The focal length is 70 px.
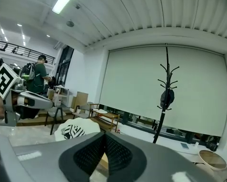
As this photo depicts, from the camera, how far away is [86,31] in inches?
69.45

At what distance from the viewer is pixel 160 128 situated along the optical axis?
35.32 inches

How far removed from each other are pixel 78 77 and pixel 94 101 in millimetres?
1270

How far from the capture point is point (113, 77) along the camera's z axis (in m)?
2.028

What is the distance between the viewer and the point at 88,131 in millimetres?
1164

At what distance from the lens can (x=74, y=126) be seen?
1081 mm

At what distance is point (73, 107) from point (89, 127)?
4.965 feet

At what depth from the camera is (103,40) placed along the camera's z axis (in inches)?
81.68

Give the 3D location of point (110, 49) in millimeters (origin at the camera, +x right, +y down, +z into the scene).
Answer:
(-71, -1346, 2167)

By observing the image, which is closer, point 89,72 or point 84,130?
point 84,130

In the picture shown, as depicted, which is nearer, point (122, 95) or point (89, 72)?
point (122, 95)

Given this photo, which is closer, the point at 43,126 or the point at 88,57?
the point at 43,126

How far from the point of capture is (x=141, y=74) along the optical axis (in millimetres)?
1642

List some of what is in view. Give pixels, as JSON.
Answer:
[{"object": "table", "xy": [101, 161]}]

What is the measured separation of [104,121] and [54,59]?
758.9 centimetres

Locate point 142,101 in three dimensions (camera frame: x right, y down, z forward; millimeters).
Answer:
(645, 235, 1548)

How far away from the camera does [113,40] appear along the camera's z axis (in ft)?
6.058

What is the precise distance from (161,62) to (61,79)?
5.444 m
